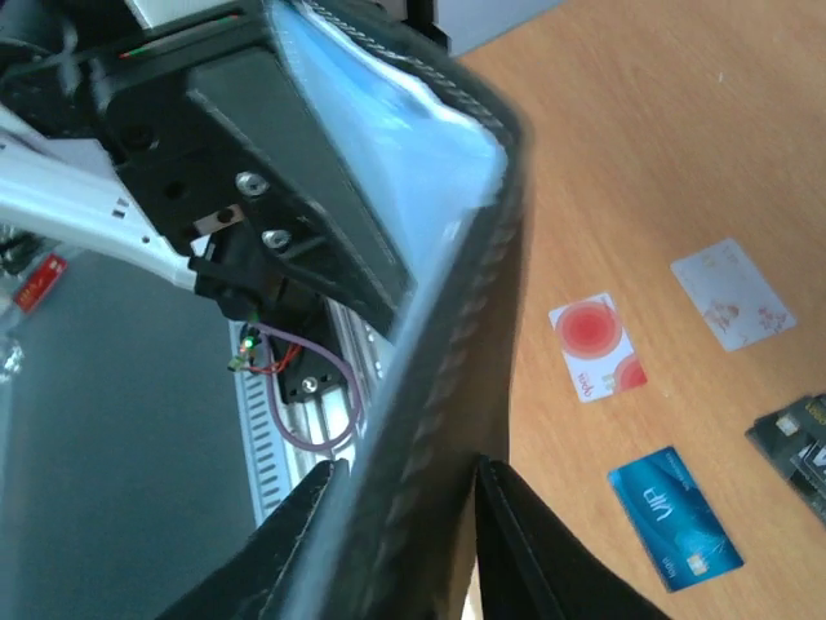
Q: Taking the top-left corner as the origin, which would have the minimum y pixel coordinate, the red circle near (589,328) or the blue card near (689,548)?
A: the red circle
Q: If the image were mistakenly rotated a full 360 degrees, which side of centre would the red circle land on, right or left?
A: right
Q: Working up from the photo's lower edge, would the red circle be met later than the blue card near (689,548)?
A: yes
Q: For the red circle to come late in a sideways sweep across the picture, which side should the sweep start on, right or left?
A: left
